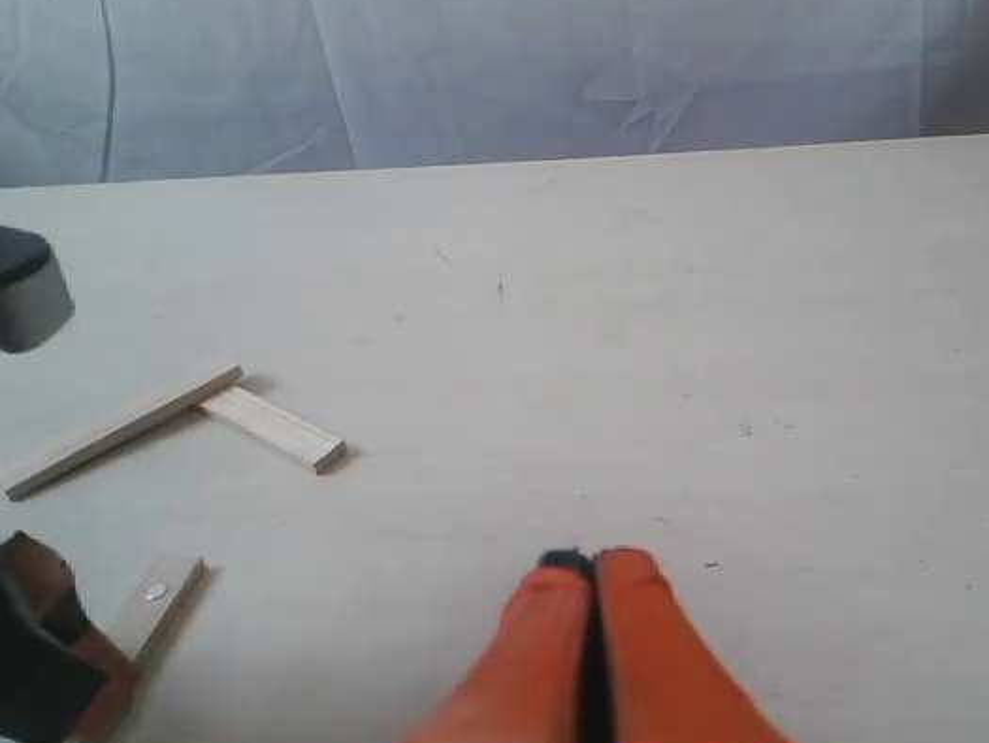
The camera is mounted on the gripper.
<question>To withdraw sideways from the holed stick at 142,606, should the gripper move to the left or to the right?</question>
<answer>right</answer>
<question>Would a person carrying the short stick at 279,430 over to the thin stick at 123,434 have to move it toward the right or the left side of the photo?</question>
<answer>left</answer>
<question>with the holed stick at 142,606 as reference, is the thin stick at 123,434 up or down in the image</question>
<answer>up</answer>
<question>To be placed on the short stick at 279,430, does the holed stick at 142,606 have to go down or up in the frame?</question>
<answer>up</answer>
